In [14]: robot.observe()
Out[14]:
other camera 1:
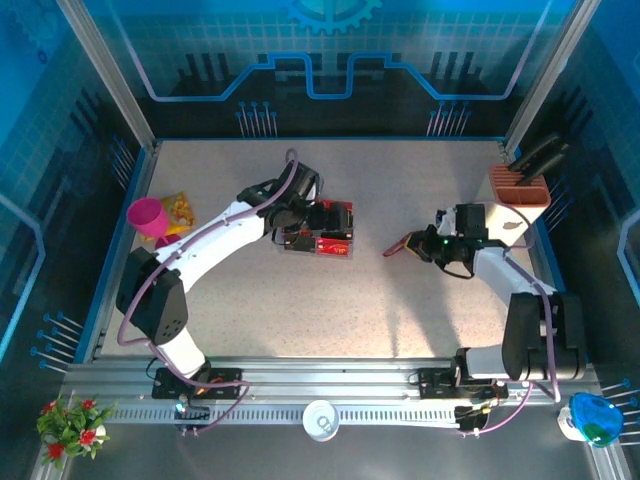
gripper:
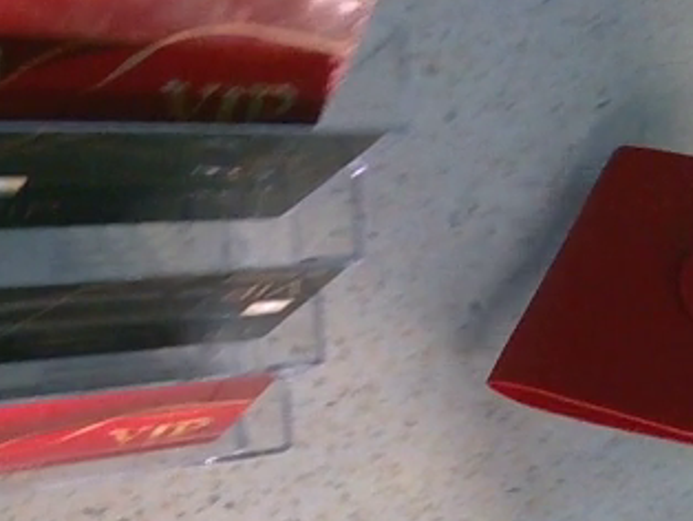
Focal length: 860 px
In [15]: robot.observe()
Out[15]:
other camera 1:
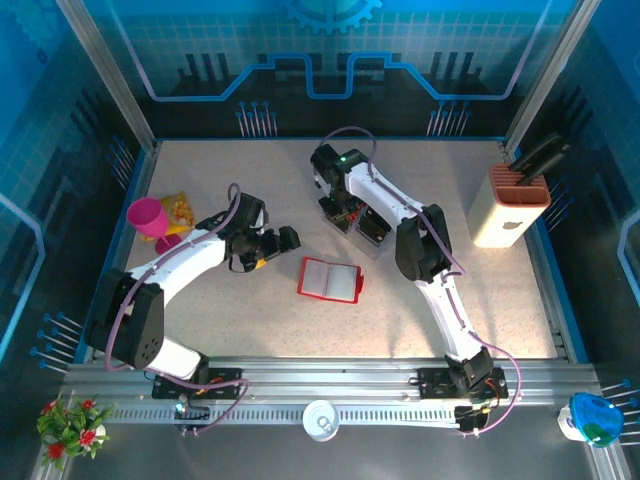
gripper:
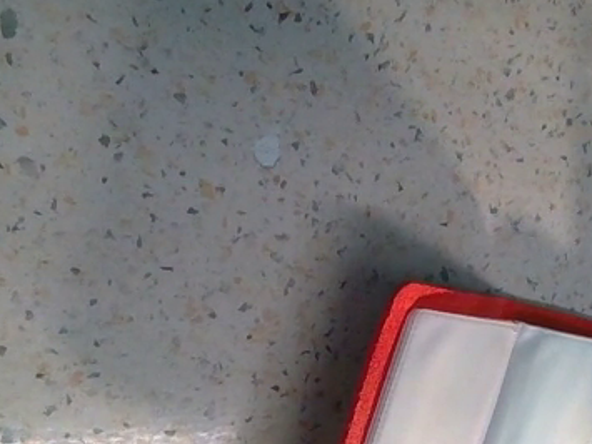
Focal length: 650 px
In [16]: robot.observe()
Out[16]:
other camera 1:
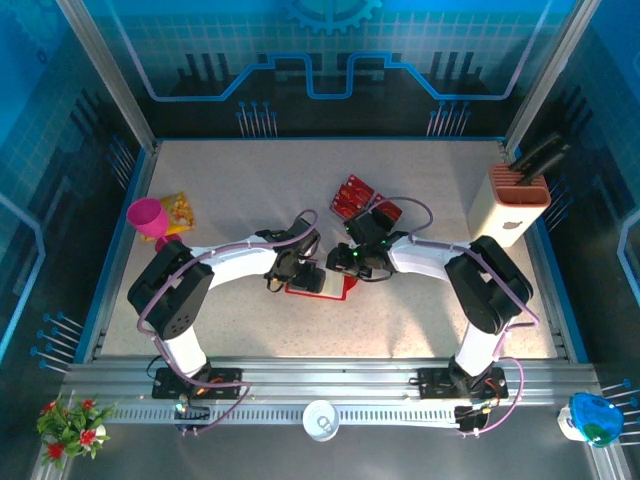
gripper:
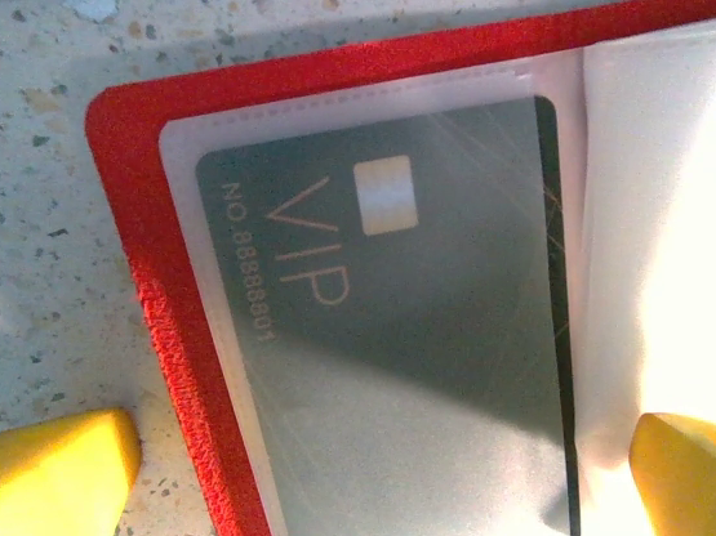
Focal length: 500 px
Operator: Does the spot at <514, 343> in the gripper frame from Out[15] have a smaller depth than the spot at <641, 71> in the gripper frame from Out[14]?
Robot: Yes
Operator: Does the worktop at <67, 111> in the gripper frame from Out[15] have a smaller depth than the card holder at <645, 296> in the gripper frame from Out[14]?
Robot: Yes
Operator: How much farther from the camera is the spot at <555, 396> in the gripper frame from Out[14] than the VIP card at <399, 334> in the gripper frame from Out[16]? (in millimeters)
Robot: 193mm
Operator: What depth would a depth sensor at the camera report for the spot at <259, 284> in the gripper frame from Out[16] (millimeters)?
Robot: 78mm
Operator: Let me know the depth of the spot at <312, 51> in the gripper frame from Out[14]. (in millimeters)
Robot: 174mm
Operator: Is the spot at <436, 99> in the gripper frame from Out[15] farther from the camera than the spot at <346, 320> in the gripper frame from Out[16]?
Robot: Yes
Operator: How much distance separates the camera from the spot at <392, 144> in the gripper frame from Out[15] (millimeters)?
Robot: 182mm
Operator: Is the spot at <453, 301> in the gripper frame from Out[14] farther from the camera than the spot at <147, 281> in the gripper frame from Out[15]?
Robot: Yes
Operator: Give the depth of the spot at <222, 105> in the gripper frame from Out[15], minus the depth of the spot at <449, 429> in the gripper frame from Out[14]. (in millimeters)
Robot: -146mm
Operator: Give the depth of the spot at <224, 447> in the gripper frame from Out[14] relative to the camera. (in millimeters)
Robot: 257mm
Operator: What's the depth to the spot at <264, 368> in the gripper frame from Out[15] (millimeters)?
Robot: 176mm
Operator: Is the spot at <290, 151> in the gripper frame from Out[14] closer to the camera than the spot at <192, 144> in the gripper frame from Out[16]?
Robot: No
